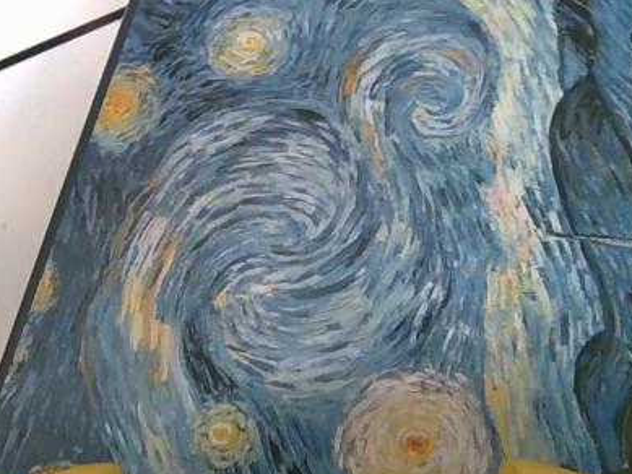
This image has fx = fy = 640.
Q: Estimate the distance between the camera and the spot at pixel column 85, row 429. (in centimeters) No need to be exact.
A: 9 centimeters.
Q: camera to the spot at pixel column 567, row 195 distance pls
(in centimeters) No need to be exact.
A: 11 centimeters.
Q: The spot at pixel column 380, row 86 is how far from the camera (centimeters)? No need to be exact.
A: 11 centimeters.
Q: What's the z-distance of the spot at pixel column 218, row 5 from the camera (centimeters)? No need to be exact.
A: 12 centimeters.
Q: Compute the depth of the spot at pixel column 566, row 393 in camera coordinates. (in centimeters) No need to be exact.
A: 9 centimeters.
Q: Next, the distance between the spot at pixel column 236, row 260 and the spot at pixel column 380, row 86. (in centimeters) No need to be exact.
A: 4 centimeters.
